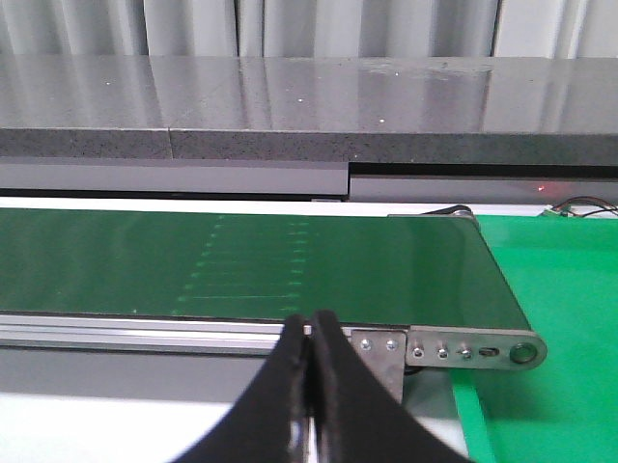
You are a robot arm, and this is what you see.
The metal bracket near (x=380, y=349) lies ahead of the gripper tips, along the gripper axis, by 15.2 centimetres.
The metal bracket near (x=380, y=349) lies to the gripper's right.
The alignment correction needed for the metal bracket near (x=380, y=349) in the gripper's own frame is 4.3 centimetres to the right and 10.9 centimetres down.
